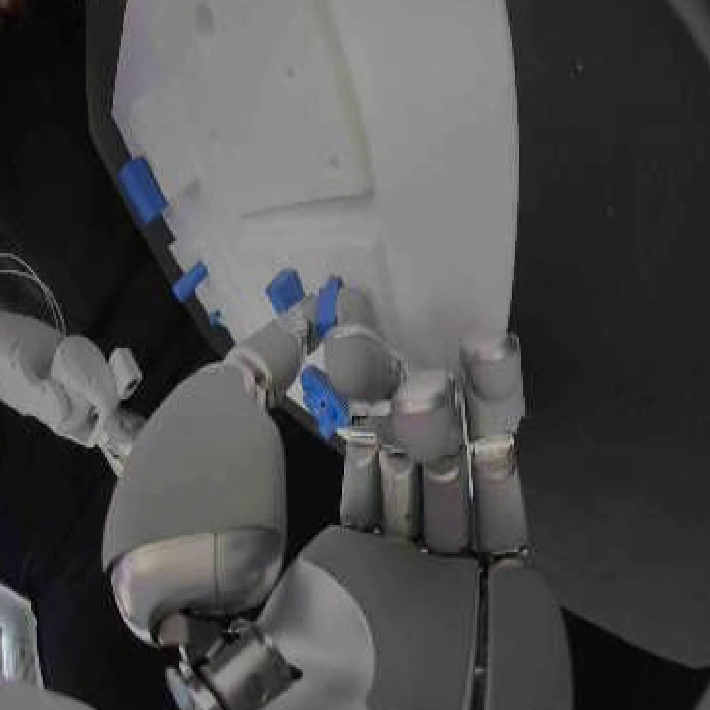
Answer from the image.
From where the picture was taken, the board at pixel (355, 86) is about 0.084 meters away.
The scene depth at the spot at pixel (300, 284) is 0.165 meters.
From the lens, the spot at pixel (306, 279) is about 0.162 meters away.
